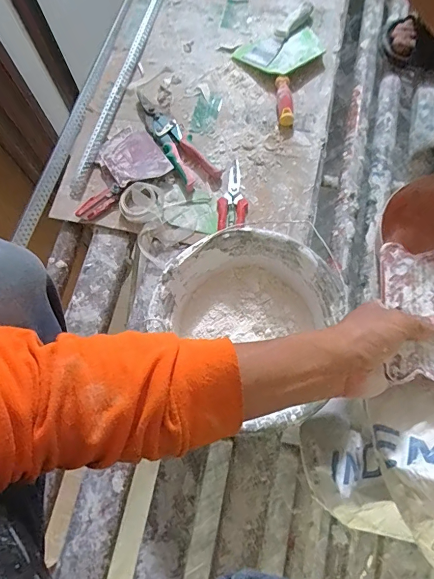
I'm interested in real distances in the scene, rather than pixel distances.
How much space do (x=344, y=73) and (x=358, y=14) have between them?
160 mm

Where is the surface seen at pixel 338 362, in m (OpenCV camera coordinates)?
(0.102, 0.061, 0.329)

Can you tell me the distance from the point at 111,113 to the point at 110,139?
0.057 m

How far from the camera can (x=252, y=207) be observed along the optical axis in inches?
27.45

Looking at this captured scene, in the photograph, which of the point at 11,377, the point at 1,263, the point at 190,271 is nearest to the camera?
the point at 11,377

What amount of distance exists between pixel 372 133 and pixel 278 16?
0.322 m

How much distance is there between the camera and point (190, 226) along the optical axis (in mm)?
688

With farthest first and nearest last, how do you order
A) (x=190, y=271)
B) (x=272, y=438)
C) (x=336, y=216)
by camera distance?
(x=336, y=216) → (x=272, y=438) → (x=190, y=271)

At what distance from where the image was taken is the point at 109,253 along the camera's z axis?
0.686 m

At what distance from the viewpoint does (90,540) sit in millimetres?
549

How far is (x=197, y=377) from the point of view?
29.5 centimetres

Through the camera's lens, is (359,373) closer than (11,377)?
No

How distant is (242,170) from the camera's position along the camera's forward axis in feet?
2.361

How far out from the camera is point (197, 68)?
797 mm

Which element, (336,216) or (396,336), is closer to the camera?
(396,336)

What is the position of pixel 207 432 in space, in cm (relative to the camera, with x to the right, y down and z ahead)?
(-0.7, 11.3, 31.1)

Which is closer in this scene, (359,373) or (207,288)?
(359,373)

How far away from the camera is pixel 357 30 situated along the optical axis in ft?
2.686

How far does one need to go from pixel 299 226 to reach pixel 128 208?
0.977 ft

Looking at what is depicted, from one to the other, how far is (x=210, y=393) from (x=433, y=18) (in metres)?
0.388

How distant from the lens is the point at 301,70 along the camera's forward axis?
77.2 cm

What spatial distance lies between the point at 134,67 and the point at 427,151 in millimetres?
593

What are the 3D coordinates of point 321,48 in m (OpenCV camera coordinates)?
(0.205, -0.471, 0.770)
